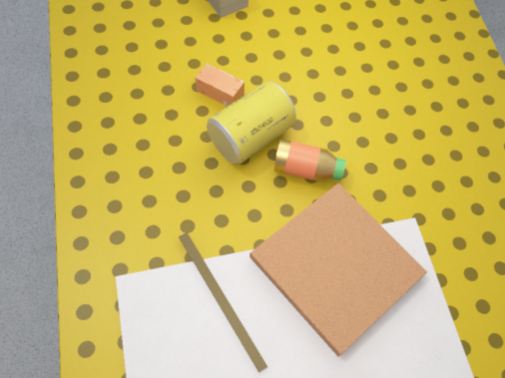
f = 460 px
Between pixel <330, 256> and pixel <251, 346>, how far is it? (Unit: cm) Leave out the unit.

15

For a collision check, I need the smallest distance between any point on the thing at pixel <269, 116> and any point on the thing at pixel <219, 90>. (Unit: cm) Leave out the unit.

2

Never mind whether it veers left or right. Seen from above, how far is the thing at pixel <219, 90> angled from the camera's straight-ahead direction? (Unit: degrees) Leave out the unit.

61

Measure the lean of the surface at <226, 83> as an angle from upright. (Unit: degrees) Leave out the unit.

90

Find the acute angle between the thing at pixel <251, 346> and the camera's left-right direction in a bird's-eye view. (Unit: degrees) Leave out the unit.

59

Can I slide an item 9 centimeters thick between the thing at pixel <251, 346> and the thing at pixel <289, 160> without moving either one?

yes

